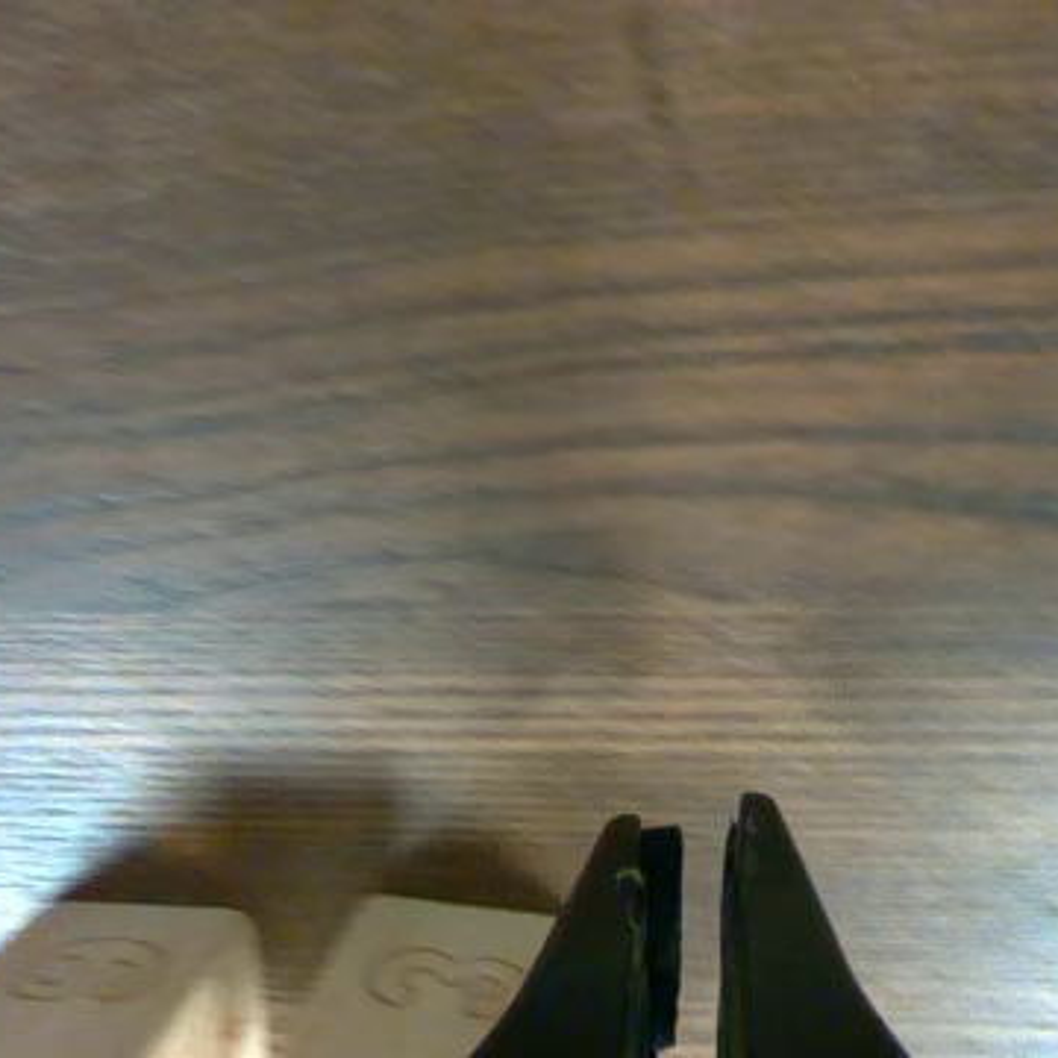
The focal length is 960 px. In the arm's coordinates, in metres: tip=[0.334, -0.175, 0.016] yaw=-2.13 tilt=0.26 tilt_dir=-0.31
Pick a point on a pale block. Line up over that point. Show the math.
Pale block: at (418, 983)
Spot straight below the gripper: (671, 762)
Error right in the picture: about -0.029 m
Error up in the picture: about -0.023 m
Picture right, in the arm's axes = (cos(yaw), sin(yaw)) = (cos(-2.13), sin(-2.13)) = (-0.531, -0.848)
Picture up, in the arm's axes = (-sin(yaw), cos(yaw)) = (0.848, -0.531)
Move = error right * picture right + error up * picture up = -0.029 * (-0.531, -0.848) + (-0.023) * (0.848, -0.531) = (-0.004, 0.037) m
New position = tip + move = (0.334, -0.175) + (-0.004, 0.037) = (0.330, -0.138) m
Length of the move = sqrt((-0.004)^2 + 0.037^2) = 0.037 m
Lined up before moving (within 0.02 m)? 0.037 >= 0.02, so no
